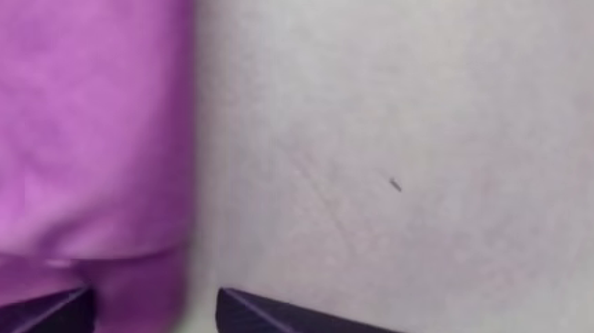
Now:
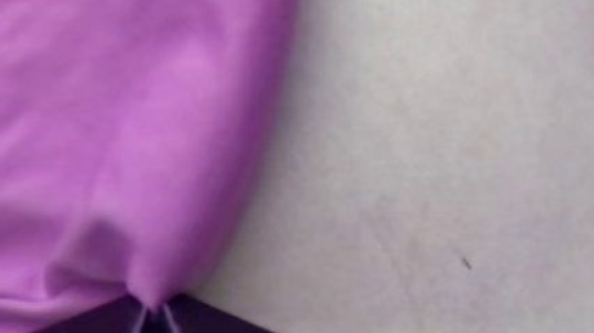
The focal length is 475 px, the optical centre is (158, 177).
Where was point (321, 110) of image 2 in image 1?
[223, 42]
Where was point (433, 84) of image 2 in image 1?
[338, 5]
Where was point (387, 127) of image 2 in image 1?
[292, 52]
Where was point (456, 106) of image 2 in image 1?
[366, 25]
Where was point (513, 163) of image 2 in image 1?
[436, 78]
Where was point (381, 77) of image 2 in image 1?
[281, 4]
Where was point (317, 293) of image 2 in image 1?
[239, 224]
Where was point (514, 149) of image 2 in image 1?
[436, 64]
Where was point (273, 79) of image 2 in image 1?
[170, 17]
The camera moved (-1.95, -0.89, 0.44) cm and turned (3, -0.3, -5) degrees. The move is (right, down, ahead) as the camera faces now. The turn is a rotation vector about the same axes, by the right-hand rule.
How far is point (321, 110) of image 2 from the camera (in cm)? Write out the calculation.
Match in image 1: (223, 42)
Lens distortion: too large to triangulate
Depth ~ 10.4 cm
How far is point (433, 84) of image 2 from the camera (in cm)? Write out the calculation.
Match in image 1: (338, 5)
Lens distortion: too large to triangulate
Depth ~ 9.7 cm
